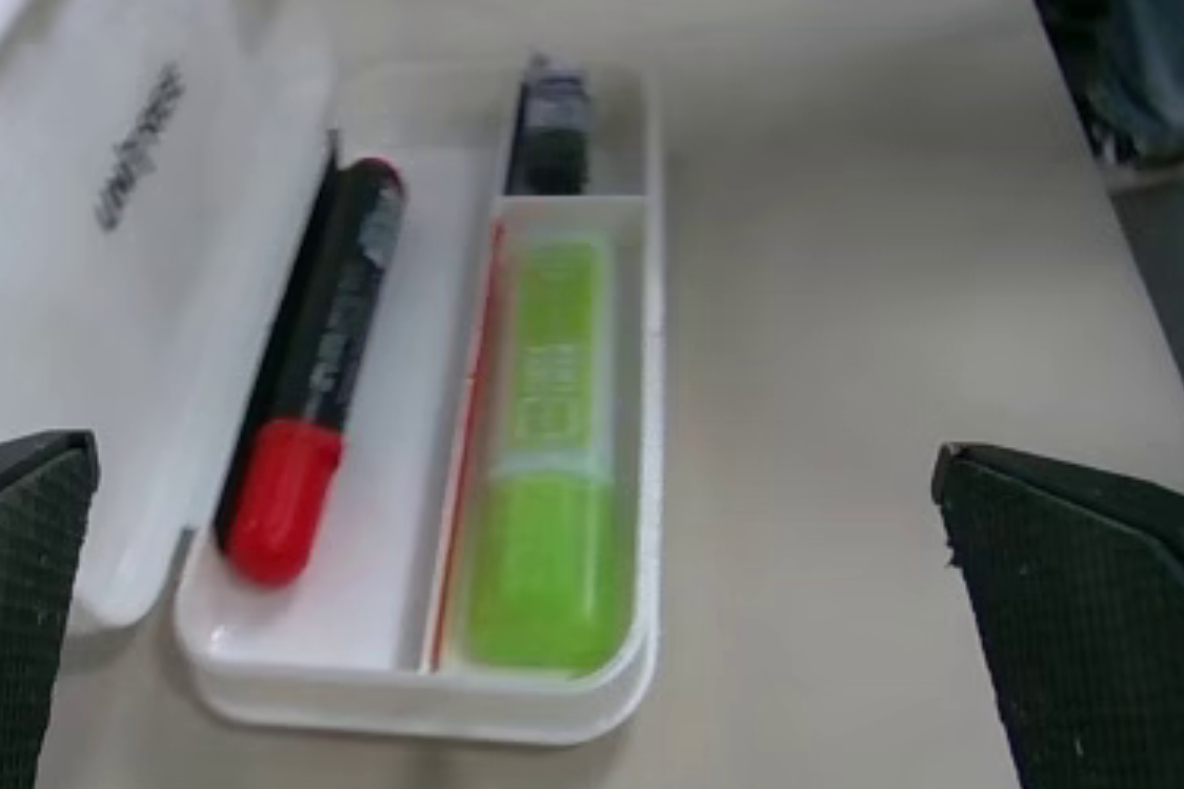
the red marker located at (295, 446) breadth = 1.6 cm
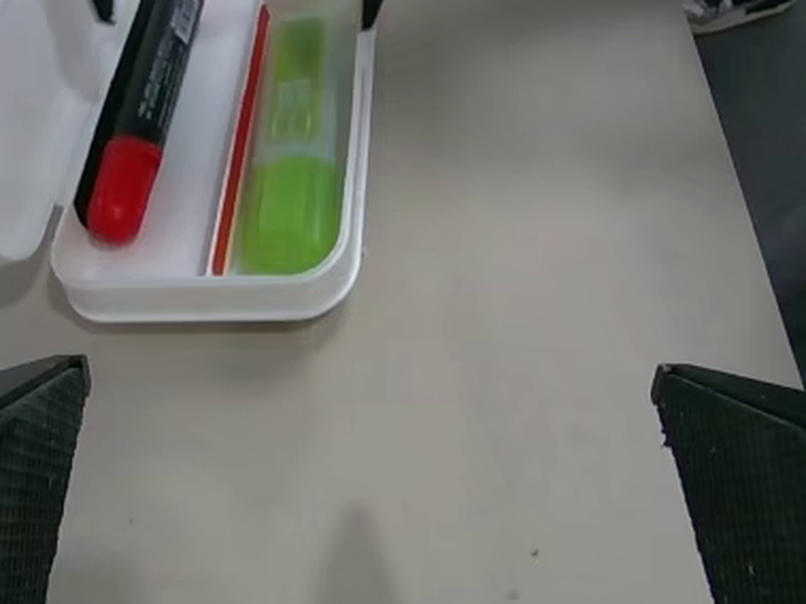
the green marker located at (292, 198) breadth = 2.2 cm
